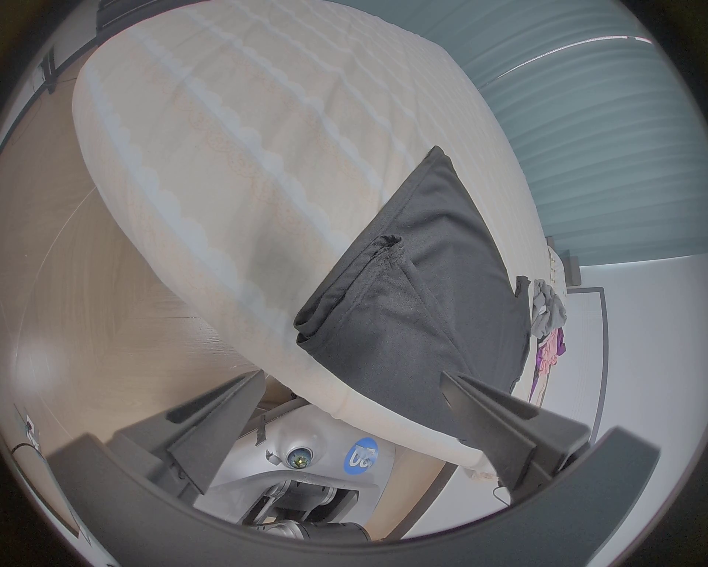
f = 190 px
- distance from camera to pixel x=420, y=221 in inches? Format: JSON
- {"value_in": 7.9}
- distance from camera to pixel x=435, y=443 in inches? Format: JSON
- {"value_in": 8.6}
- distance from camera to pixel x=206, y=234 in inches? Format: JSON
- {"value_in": 4.1}
